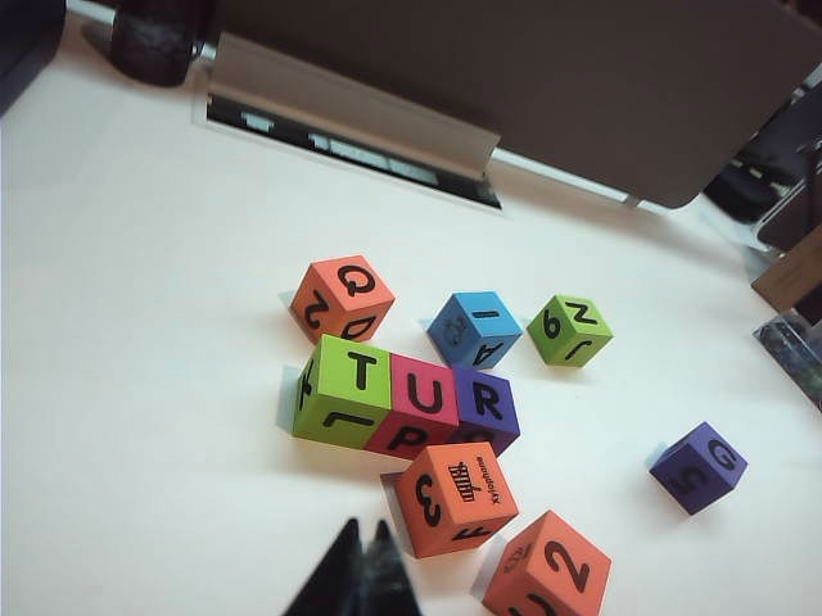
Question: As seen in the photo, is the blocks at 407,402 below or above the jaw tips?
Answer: above

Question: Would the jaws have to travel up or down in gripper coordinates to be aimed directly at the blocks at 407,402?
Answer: down

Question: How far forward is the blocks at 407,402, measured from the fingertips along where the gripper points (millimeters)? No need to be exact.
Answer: 240 millimeters

